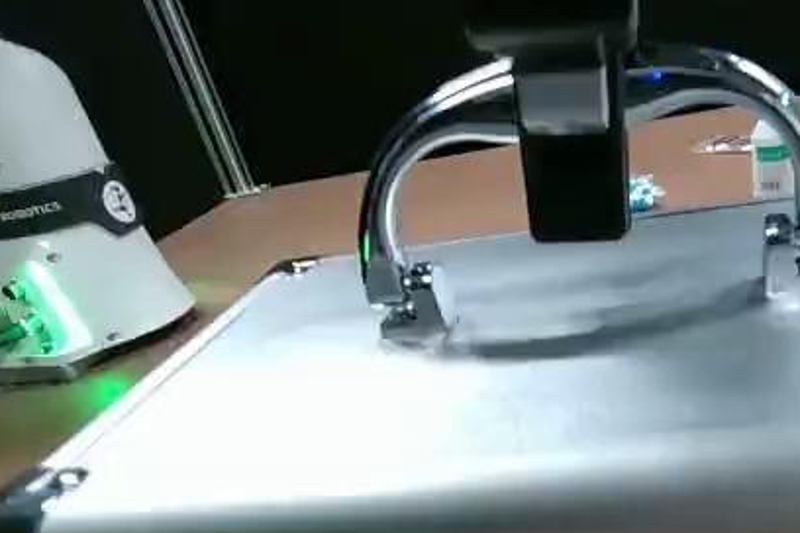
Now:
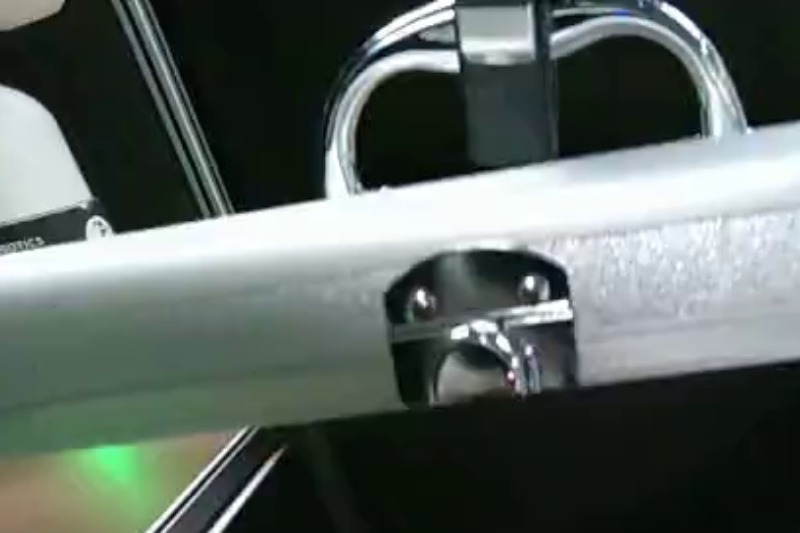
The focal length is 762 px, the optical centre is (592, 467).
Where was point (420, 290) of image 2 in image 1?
moved
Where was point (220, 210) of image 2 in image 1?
[238, 180]
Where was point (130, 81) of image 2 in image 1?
[145, 44]
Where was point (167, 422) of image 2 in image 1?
moved
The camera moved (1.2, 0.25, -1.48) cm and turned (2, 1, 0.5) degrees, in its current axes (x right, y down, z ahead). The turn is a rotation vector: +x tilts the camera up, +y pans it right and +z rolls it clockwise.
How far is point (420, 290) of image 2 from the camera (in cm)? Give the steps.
Same point in image 1: it moved, so can't triangulate
Depth: about 13.8 cm
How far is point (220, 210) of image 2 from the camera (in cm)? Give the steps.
Same point in image 1: (238, 180)
Lens distortion: small
Corrected for the turn = (238, 180) rotated by (-2, -1, -0.5) degrees = (224, 211)
Disparity in x = 224 - 220 = 4 px, too small to triangulate
Depth: about 124.9 cm
